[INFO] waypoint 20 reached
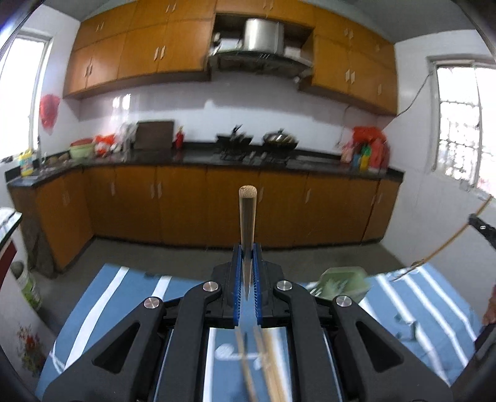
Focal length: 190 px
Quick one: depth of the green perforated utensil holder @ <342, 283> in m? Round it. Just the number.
0.3
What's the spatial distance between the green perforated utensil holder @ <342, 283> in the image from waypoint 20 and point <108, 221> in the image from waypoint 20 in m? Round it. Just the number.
1.8
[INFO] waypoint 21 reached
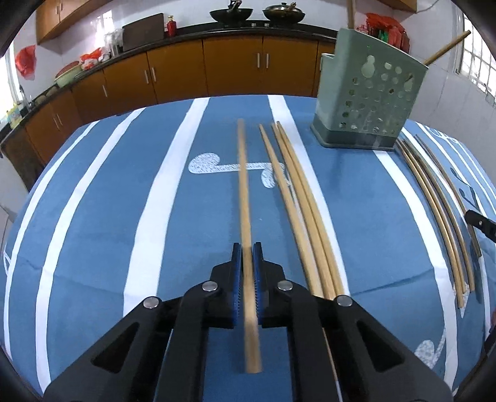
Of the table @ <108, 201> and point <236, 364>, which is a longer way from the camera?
table @ <108, 201>
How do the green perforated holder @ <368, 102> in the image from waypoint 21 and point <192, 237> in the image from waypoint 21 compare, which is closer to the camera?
point <192, 237> in the image from waypoint 21
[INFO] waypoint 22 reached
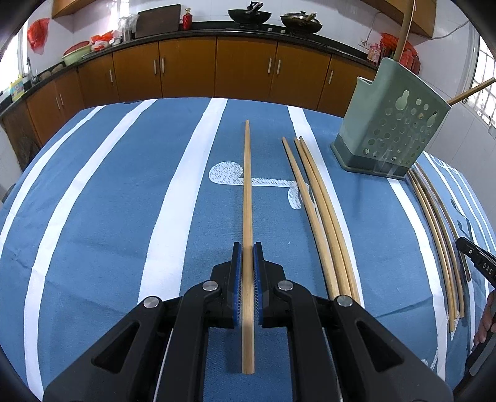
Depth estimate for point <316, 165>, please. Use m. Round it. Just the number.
0.2
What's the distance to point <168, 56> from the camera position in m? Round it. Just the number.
0.9
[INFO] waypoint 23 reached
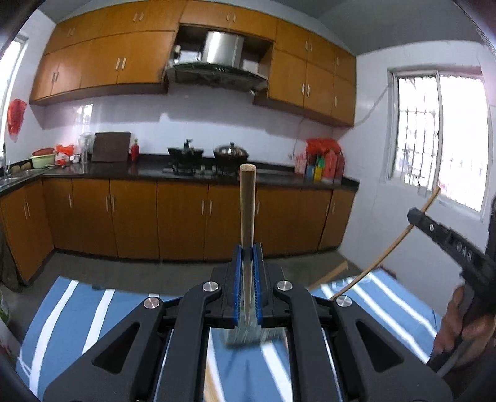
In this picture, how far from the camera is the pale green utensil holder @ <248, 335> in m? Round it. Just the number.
0.3
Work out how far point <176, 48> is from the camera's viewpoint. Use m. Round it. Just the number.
1.3
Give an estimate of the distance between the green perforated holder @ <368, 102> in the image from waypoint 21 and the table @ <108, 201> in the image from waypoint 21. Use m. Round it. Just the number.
0.3
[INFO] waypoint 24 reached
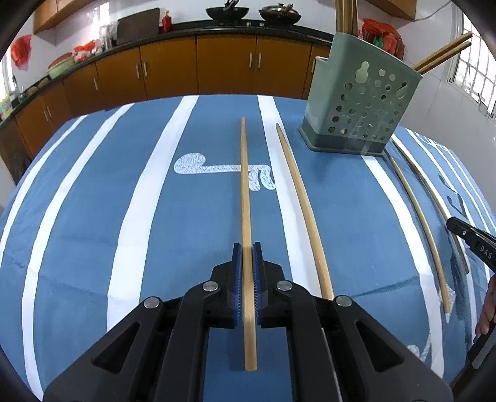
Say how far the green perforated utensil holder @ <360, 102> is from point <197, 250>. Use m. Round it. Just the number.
0.2
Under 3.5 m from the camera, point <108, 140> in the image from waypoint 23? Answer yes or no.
Yes
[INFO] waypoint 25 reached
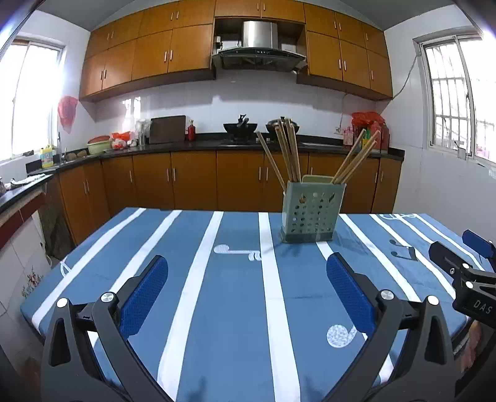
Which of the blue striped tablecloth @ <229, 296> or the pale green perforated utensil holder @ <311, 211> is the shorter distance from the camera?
blue striped tablecloth
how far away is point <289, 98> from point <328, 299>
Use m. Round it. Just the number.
2.1
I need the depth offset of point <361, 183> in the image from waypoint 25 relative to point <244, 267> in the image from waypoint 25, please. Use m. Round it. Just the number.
1.3
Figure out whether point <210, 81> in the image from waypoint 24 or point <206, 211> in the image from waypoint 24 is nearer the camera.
point <206, 211> in the image from waypoint 24
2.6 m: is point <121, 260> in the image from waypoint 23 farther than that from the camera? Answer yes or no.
No
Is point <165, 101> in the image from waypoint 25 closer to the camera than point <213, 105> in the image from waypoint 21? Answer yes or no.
No
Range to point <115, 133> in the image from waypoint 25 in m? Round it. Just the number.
1.7
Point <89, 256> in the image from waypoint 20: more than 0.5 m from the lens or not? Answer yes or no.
Yes
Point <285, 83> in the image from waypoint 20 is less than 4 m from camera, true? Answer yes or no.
Yes
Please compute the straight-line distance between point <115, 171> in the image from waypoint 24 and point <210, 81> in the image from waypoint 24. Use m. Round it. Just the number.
1.2
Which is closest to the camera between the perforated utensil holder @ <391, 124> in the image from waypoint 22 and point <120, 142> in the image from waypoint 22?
perforated utensil holder @ <391, 124> in the image from waypoint 22
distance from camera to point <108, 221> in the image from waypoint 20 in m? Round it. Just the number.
1.4
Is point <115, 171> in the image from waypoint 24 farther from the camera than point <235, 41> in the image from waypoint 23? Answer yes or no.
No
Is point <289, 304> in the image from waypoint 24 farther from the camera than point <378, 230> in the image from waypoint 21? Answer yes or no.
No
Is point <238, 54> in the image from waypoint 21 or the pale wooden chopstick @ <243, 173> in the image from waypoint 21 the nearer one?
pale wooden chopstick @ <243, 173> in the image from waypoint 21
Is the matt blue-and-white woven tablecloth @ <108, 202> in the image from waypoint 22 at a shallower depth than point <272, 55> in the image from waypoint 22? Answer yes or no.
Yes
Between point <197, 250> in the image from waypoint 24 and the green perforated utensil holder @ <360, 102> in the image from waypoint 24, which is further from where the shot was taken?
green perforated utensil holder @ <360, 102> in the image from waypoint 24
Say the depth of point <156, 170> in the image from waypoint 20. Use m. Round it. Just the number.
1.3
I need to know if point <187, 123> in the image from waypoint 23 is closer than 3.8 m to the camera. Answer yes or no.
Yes
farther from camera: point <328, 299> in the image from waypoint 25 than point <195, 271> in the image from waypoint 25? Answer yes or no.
No
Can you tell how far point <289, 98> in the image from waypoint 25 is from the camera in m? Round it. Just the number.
1.9
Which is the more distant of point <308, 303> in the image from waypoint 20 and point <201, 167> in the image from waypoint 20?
point <201, 167> in the image from waypoint 20
